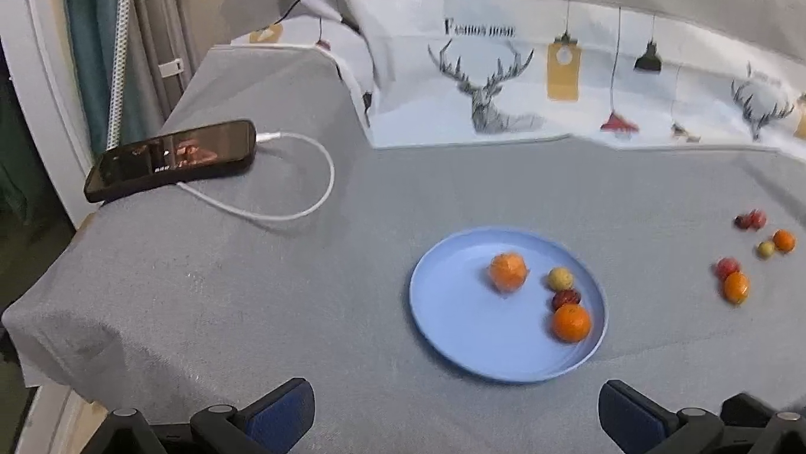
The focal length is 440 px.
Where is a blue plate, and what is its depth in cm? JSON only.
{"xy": [493, 334], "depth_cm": 41.3}
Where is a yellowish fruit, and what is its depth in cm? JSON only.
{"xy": [559, 278], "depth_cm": 44.7}
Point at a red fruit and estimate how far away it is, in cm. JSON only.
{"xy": [730, 265], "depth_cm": 48.0}
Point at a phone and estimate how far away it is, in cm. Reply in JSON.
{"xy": [211, 150], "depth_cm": 31.3}
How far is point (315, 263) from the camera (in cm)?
35.7
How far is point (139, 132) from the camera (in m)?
0.688
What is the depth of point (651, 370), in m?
0.394
